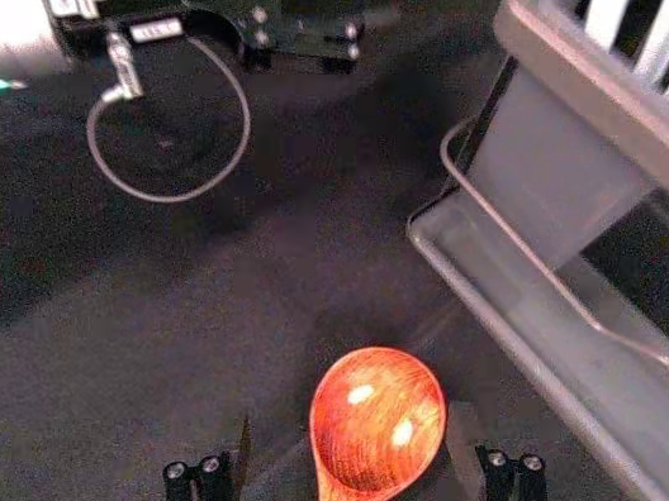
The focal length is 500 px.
(1) Please tell me the depth of the spot at column 223, row 200 as seen from the camera. I need it in millimeters. A rough figure will do. Number only.
Solution: 299
(2) Which is closer to where the photo was taken from, the spot at column 532, row 122 or the spot at column 119, row 296?
Solution: spot at column 532, row 122
(3) Say the depth of the spot at column 640, row 168. I need it in millimeters. A rough figure will do. Number only.
Solution: 153
(4) Tell me if the spot at column 346, row 125 is nearer to the camera than 400mm. Return a boolean.
Solution: true
